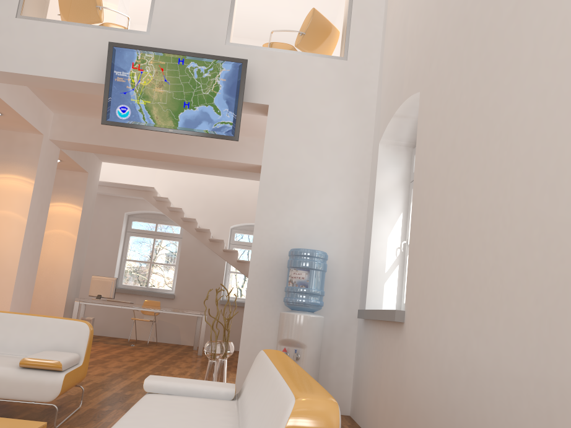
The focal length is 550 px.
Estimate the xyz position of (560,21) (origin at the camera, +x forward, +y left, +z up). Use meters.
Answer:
(2.17, -1.08, 0.75)

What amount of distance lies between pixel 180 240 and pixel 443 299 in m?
9.58

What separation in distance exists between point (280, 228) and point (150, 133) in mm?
3509

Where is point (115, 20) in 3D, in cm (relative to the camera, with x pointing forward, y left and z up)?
(578, 180, 205)

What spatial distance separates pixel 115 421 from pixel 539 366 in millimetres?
2985

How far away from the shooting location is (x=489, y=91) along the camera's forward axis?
279 centimetres

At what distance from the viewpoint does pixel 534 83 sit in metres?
2.32

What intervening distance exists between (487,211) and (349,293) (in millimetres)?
2929

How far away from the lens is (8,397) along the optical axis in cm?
341

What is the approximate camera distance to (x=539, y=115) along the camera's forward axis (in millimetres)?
2251

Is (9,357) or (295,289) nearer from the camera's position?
(9,357)

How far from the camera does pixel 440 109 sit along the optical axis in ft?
11.7

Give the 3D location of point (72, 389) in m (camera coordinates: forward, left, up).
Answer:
(4.91, 1.91, -1.58)

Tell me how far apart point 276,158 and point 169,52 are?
1493mm

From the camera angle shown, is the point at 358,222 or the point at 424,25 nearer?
the point at 424,25

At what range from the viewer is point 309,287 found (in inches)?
197

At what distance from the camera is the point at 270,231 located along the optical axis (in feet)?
18.0

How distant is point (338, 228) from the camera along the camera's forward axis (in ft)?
18.2

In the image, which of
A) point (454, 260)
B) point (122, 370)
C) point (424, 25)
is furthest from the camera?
point (122, 370)

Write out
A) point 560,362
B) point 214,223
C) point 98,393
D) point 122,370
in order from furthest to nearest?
point 214,223
point 122,370
point 98,393
point 560,362

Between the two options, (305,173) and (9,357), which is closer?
(9,357)

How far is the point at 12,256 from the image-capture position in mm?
7468

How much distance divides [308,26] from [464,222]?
12.2 feet
